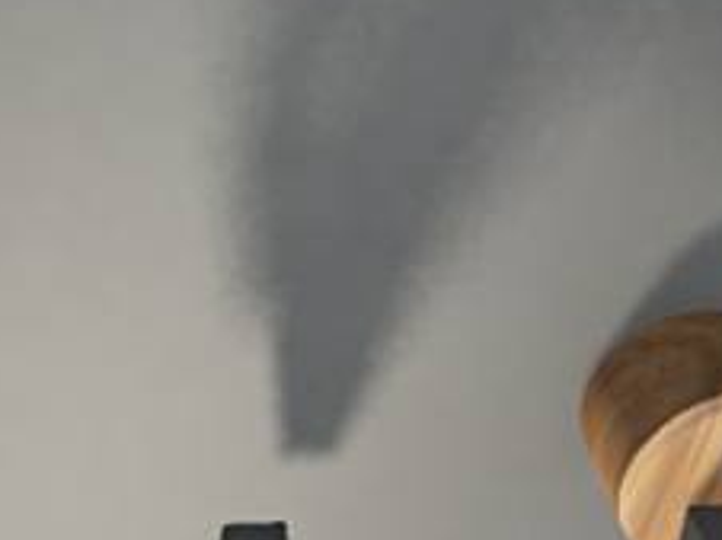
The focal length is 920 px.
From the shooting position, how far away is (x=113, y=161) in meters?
0.12

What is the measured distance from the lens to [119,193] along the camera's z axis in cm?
11.9

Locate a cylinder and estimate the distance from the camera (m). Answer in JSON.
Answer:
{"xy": [720, 432], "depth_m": 0.118}

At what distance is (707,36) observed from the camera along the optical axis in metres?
0.12

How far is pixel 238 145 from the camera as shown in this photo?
0.12 m
